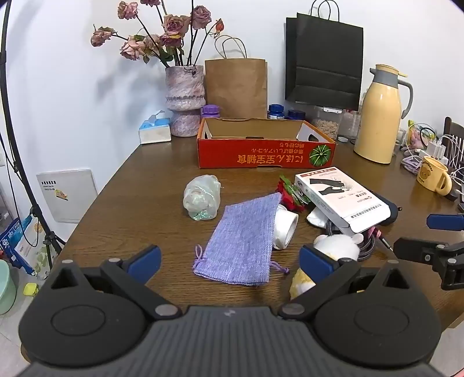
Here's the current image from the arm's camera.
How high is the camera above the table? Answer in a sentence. It's 21.5 cm up.
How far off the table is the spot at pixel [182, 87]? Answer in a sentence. Its height is 16.9 cm.
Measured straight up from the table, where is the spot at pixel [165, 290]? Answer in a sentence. Its height is 0.0 cm.
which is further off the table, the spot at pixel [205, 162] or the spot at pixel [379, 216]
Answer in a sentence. The spot at pixel [379, 216] is higher.
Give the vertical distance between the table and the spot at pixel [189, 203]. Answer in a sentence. Its height is 3.5 cm.
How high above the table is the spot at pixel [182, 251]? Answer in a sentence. Its height is 0.0 cm.
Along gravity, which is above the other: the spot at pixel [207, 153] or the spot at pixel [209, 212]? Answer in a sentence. The spot at pixel [207, 153] is higher.
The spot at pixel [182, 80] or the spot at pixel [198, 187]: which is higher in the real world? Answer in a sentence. It's the spot at pixel [182, 80].
